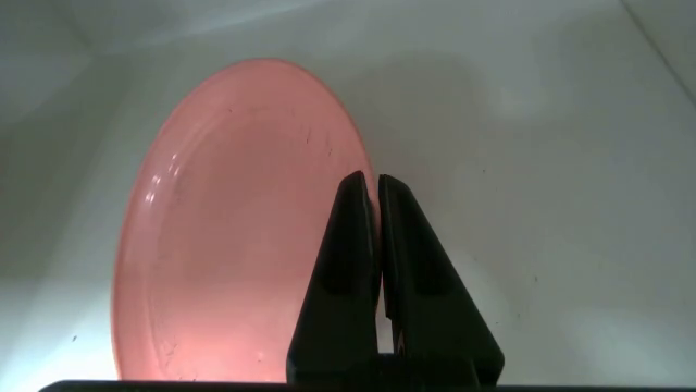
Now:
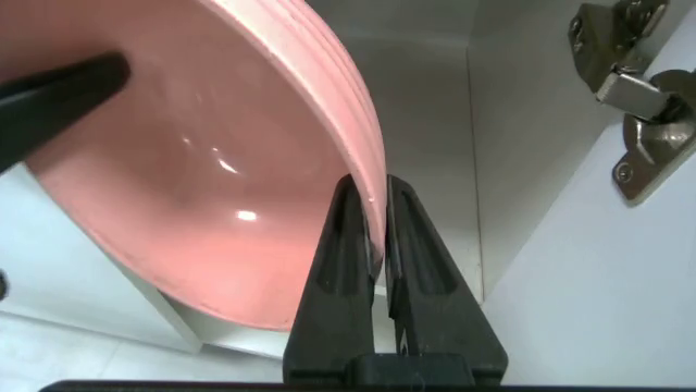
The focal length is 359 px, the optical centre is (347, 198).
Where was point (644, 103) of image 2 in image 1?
out of view
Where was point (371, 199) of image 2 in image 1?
moved
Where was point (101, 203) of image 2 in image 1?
out of view
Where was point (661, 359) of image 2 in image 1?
out of view
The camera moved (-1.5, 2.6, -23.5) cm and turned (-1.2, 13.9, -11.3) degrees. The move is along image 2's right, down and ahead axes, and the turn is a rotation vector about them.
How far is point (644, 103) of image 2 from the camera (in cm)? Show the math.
Same point in image 1: out of view, so can't triangulate
Depth by eye ≈ 13.8 cm
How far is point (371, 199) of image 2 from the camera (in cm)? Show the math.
Same point in image 1: it moved, so can't triangulate
Depth by eye ≈ 8.9 cm
